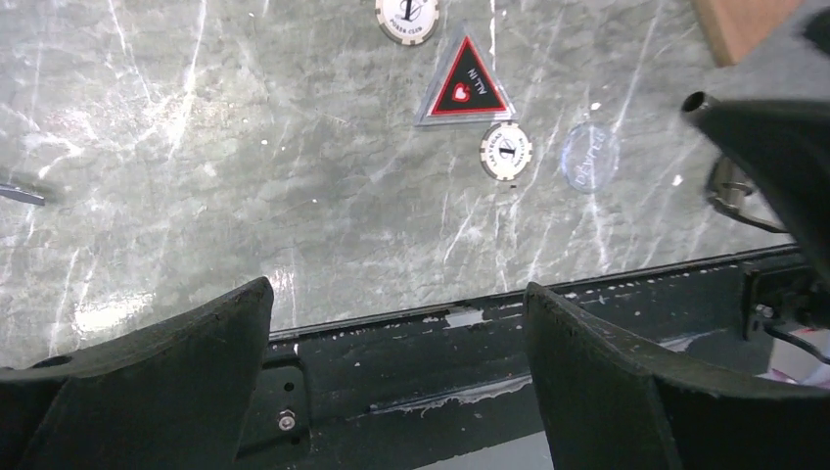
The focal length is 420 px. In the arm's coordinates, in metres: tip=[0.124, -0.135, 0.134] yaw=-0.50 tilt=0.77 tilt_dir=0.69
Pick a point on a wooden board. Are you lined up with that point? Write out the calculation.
Wooden board: pixel (739, 22)
Spot straight below the gripper: (334, 229)
Error right in the image ≈ 0.308 m
Error up in the image ≈ 0.154 m
Image right, in the arm's axes = (cos(yaw), sin(yaw)) = (cos(-0.50), sin(-0.50)) = (0.878, -0.479)
Image up, in the arm's axes = (-sin(yaw), cos(yaw)) = (0.479, 0.878)
Move = error right × image right + error up × image up = 0.308 × (0.878, -0.479) + 0.154 × (0.479, 0.878) = (0.344, -0.012) m
New position = tip + move = (0.124, -0.135) + (0.344, -0.012) = (0.468, -0.147) m
Length of the move = √(0.344² + (-0.012)²) = 0.344 m
Lined up (within 0.02 m)? 0.344 ≥ 0.02, so no
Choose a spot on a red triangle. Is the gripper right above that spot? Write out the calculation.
Red triangle: pixel (471, 95)
Spot straight below the gripper: (334, 229)
Error right in the image ≈ 0.085 m
Error up in the image ≈ 0.085 m
Image right, in the arm's axes = (cos(yaw), sin(yaw)) = (cos(-0.50), sin(-0.50)) = (0.878, -0.479)
Image up, in the arm's axes = (-sin(yaw), cos(yaw)) = (0.479, 0.878)
Move = error right × image right + error up × image up = 0.085 × (0.878, -0.479) + 0.085 × (0.479, 0.878) = (0.115, 0.034) m
New position = tip + move = (0.124, -0.135) + (0.115, 0.034) = (0.239, -0.101) m
Length of the move = √(0.115² + 0.034²) = 0.120 m
Lined up (within 0.02 m)? 0.120 ≥ 0.02, so no
